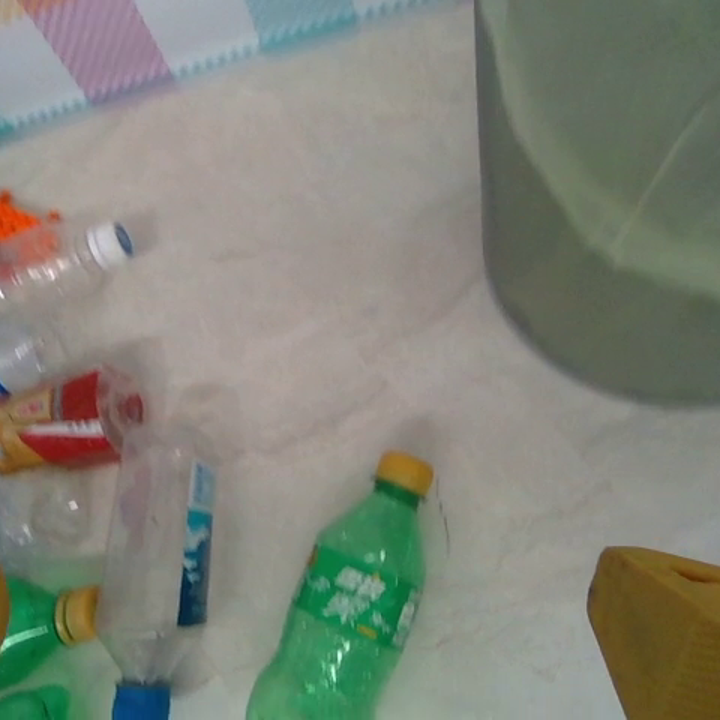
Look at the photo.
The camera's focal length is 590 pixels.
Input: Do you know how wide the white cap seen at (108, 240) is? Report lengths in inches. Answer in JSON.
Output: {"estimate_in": 1.2}
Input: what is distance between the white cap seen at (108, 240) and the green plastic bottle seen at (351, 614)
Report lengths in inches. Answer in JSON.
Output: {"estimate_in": 11.6}
